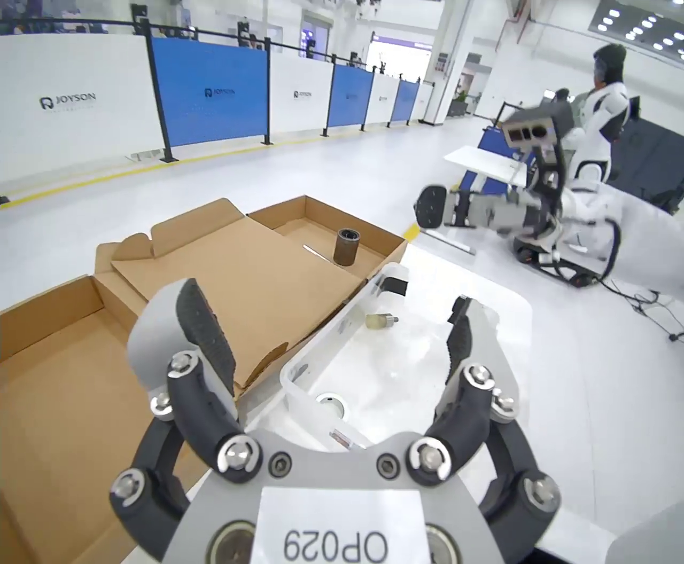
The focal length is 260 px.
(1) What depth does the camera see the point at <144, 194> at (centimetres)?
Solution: About 202.2 centimetres.
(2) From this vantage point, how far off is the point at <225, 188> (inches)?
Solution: About 92.3 inches.
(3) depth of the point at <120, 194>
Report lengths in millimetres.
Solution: About 1963 millimetres.
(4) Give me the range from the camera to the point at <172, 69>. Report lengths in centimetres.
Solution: About 221.1 centimetres.
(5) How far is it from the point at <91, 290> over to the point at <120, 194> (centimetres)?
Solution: About 221.5 centimetres.
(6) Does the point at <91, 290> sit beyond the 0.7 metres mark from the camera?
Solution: No.
